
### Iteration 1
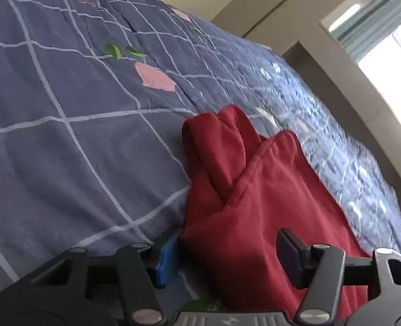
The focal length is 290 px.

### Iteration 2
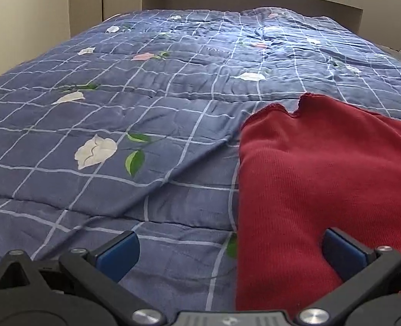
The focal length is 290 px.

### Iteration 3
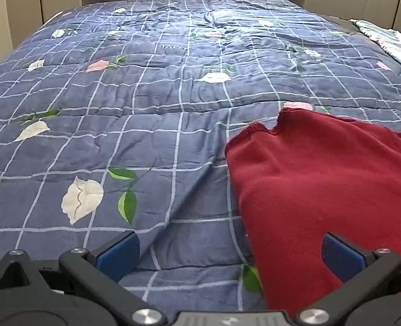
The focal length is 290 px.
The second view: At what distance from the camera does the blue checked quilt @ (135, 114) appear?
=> about 13.1 inches
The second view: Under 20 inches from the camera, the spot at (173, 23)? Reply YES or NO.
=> NO
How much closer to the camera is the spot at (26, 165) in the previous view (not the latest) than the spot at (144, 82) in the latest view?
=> 7.1 inches
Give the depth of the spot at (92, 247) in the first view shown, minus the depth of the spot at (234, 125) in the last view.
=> -8.8 inches
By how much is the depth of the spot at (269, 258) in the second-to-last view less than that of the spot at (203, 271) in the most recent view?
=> 3.0 inches
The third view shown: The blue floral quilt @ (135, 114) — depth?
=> about 14.2 inches
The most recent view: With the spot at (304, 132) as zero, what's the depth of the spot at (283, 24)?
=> about 18.2 inches
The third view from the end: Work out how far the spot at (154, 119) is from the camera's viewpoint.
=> about 8.2 inches
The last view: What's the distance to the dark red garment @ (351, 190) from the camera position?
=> about 7.6 inches
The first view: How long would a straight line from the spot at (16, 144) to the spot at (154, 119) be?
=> about 4.3 inches
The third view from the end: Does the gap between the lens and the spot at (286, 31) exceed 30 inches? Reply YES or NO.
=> YES
